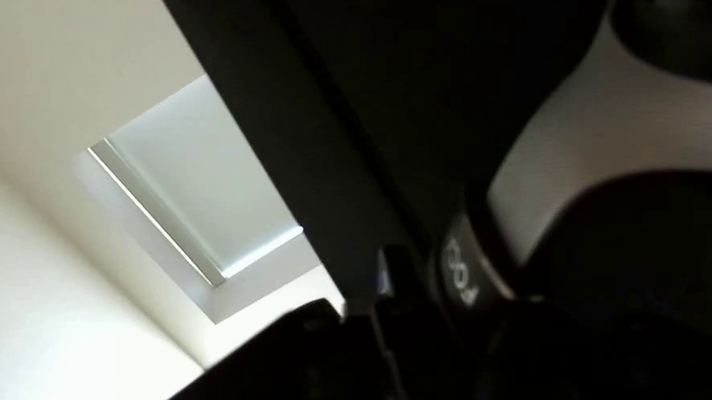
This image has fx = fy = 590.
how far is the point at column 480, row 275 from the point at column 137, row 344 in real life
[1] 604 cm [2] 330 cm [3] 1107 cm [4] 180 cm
[2]
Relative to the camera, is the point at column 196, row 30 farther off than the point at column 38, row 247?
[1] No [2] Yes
[1]
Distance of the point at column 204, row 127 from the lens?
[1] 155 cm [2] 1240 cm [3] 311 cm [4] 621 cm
[3]
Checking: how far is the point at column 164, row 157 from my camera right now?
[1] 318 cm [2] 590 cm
[1]
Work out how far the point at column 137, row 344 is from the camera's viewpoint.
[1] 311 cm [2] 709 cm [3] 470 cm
[1]
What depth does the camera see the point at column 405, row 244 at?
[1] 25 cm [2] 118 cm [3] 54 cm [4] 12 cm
[1]
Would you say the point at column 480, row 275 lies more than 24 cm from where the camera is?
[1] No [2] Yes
[1]
